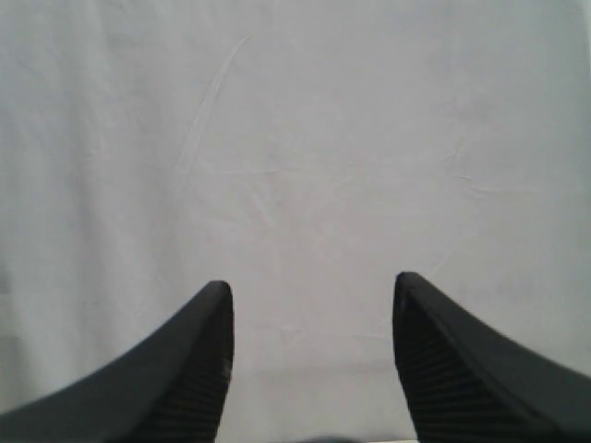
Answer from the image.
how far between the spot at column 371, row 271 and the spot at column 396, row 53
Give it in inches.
Roughly 13.7 inches in a straight line.
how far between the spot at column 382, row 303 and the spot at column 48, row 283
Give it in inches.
Roughly 22.8 inches in a straight line.
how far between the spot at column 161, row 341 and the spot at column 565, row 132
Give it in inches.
Roughly 29.2 inches in a straight line.
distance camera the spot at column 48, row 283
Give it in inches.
The depth is 31.9 inches.
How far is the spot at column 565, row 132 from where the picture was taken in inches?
Roughly 26.8 inches.
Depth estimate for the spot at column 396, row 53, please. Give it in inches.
Estimated at 28.8 inches.
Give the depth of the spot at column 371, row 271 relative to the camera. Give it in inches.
It's 27.6 inches away.
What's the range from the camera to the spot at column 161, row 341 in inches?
Estimated at 3.3 inches.
